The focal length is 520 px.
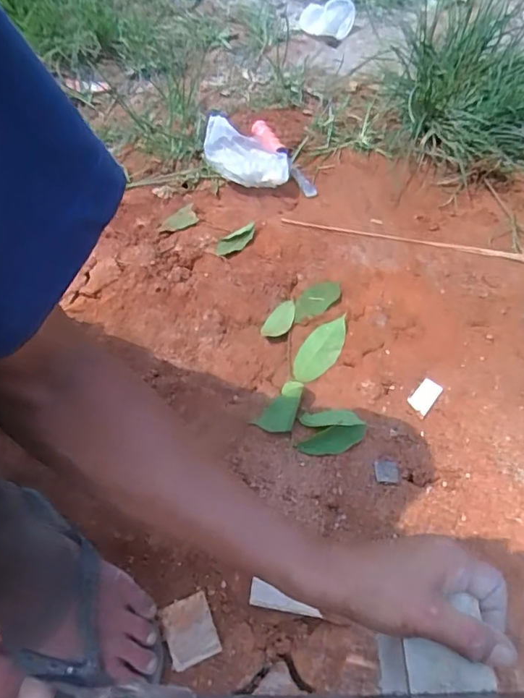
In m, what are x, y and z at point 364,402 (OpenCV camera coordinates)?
(0.130, 0.068, 0.644)

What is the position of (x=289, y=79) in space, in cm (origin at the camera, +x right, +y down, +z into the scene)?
(6.2, -57.8, 112.3)

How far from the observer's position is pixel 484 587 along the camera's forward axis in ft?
1.131

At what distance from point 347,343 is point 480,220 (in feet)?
1.168

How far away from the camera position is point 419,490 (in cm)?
58.1

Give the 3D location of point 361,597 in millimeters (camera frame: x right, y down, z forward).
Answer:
(64, 159, 323)

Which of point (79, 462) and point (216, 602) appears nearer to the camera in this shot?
point (79, 462)

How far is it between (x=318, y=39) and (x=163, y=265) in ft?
2.529

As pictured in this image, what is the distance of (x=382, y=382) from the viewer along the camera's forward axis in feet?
2.174

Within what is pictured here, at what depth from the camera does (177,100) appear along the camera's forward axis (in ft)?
3.236

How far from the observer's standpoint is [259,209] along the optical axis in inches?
34.75

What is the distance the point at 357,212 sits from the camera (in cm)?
86.6

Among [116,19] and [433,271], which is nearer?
[433,271]

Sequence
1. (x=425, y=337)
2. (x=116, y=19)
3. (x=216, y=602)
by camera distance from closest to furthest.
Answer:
1. (x=216, y=602)
2. (x=425, y=337)
3. (x=116, y=19)

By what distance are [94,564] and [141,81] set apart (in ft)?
3.364

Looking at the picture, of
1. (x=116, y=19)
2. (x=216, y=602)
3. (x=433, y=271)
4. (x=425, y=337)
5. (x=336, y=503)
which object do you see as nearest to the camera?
(x=216, y=602)

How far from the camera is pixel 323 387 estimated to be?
0.652 meters

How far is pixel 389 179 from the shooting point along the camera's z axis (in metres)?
0.914

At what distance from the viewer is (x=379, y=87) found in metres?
1.018

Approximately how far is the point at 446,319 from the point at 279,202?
0.354 meters

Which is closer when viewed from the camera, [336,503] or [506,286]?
[336,503]

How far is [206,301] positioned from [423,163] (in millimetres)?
497

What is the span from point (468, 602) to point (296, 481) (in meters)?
0.259
